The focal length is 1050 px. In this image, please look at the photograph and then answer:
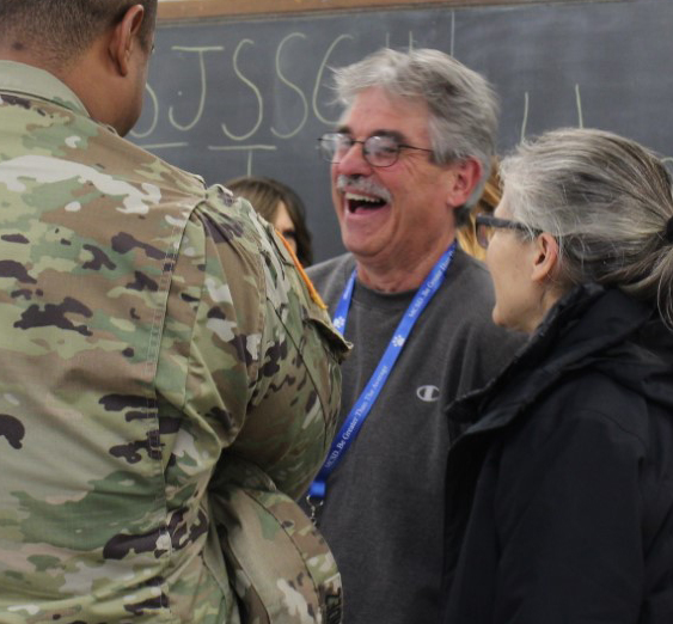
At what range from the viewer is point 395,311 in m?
1.89

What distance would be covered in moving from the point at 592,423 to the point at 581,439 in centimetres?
2

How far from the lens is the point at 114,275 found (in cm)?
100

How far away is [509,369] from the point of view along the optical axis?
145 centimetres

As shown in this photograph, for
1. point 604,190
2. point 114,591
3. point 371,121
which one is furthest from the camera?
point 371,121

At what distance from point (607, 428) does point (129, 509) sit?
0.62 m

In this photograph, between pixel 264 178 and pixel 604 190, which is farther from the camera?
pixel 264 178

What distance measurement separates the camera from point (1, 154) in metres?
1.02

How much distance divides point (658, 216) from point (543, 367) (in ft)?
0.96

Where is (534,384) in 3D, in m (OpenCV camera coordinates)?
(0.26, 0.09, 1.40)

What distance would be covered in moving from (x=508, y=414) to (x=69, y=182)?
2.21 feet

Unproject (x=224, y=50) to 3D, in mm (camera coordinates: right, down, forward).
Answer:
(-331, -770, 3056)

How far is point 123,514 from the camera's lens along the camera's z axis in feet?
3.31

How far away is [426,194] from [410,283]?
0.55ft

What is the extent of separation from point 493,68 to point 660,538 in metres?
1.64

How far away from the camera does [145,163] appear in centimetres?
108

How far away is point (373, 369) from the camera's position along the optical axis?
184 cm

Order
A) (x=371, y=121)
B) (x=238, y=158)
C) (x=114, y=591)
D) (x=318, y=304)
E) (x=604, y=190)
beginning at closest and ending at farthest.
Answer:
(x=114, y=591) < (x=318, y=304) < (x=604, y=190) < (x=371, y=121) < (x=238, y=158)

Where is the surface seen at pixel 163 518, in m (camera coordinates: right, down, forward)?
(-0.17, 0.20, 1.03)

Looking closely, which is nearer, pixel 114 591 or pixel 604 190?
pixel 114 591

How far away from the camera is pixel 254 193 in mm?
2832

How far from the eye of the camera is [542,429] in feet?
4.50

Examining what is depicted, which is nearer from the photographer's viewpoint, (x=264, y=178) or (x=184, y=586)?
(x=184, y=586)
